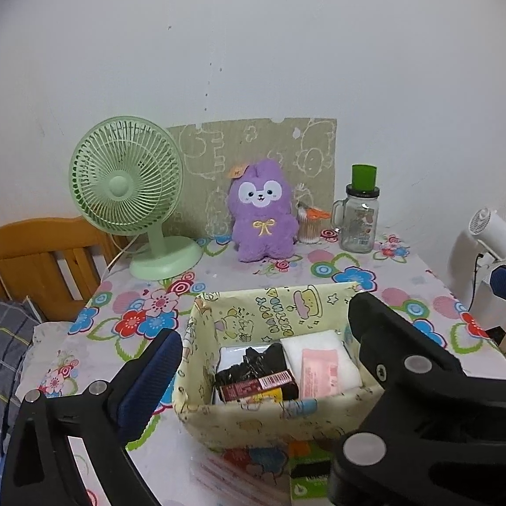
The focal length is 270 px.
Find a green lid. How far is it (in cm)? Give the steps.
Position in the image: (362, 174)
Edges: (363, 191), (364, 164)
Span in pixels = √((364 - 363)² + (191 - 164)²) = 27 px
Physical span ≈ 5.3 cm
Depth = focal length · physical span / span in pixels = 270 · 5.3 / 27 = 53.0 cm
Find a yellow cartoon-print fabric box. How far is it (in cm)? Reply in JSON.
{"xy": [258, 316], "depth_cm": 31.2}
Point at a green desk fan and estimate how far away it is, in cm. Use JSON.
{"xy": [126, 176], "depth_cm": 35.1}
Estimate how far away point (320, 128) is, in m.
0.574
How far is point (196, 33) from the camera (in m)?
0.421
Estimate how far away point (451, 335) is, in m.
0.346
